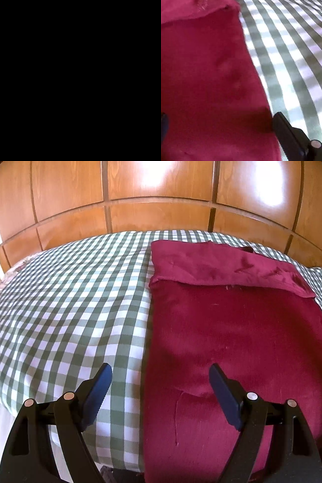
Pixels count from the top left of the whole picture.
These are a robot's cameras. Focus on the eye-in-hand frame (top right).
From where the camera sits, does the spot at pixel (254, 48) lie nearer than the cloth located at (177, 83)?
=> No.
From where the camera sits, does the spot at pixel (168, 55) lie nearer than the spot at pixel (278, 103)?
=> No.
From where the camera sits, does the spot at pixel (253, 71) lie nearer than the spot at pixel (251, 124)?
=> No.
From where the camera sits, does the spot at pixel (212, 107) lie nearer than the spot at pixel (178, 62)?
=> Yes.
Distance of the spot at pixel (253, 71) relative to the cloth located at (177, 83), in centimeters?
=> 8.3
